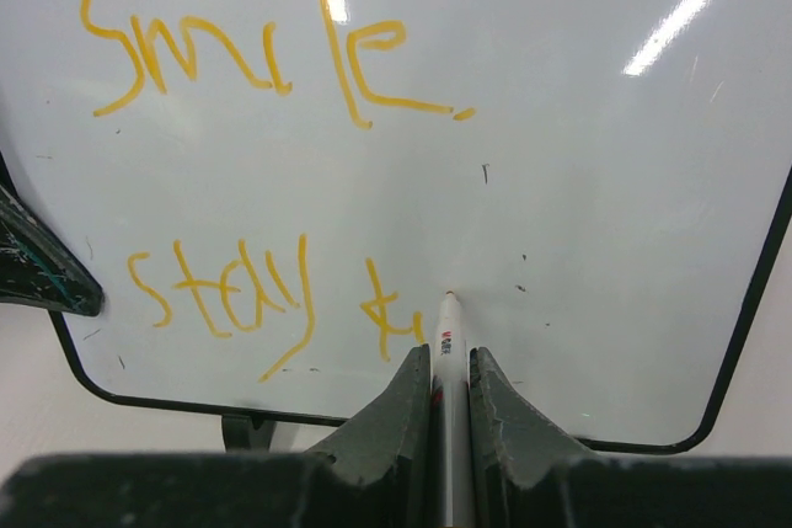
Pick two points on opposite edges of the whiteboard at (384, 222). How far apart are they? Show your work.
Physical span ≈ 30.3 cm
Opposite edges: (46, 222), (771, 222)
Span in pixels = 771 − 46 = 725 px
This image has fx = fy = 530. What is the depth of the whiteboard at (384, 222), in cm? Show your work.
Distance = focal length × physical span / span in pixels = 530 × 30.3 / 725 = 22.2 cm
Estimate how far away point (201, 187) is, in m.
0.216
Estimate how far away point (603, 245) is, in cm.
21.5
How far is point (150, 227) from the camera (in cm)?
22.7
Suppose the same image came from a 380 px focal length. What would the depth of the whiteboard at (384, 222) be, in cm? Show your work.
Distance = focal length × physical span / span in pixels = 380 × 30.3 / 725 = 15.9 cm
